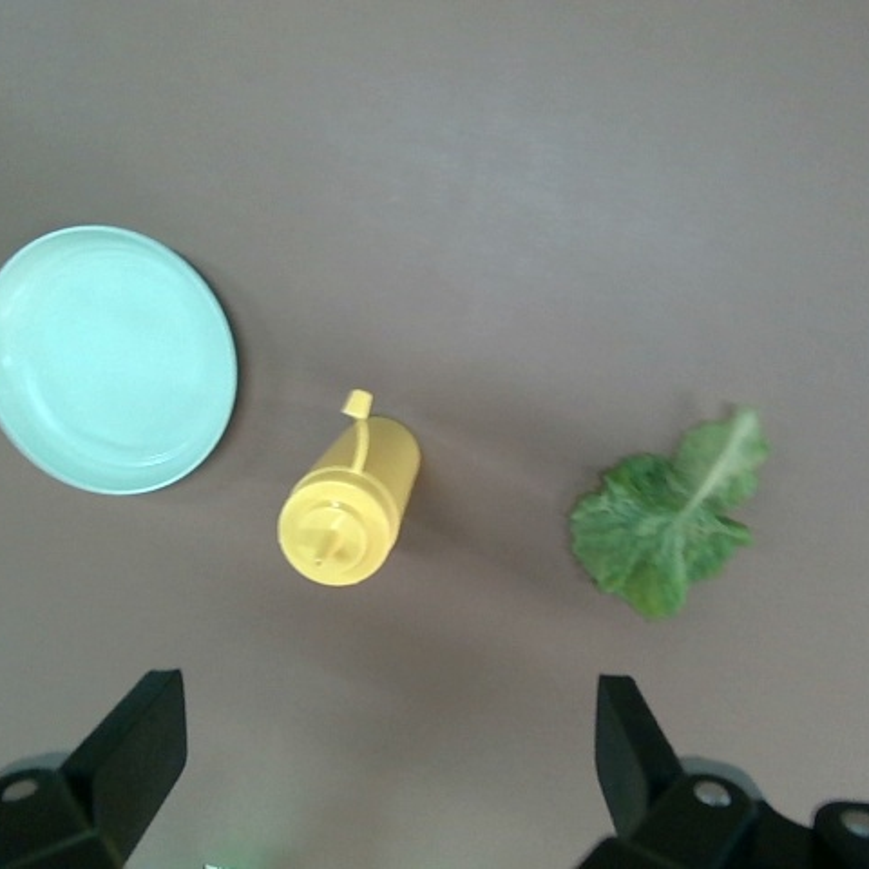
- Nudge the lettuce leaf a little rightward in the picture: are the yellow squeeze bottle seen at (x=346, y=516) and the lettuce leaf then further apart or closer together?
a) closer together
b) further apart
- b
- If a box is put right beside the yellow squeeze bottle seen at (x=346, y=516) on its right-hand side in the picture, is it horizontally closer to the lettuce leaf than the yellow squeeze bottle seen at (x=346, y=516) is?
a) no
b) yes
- b
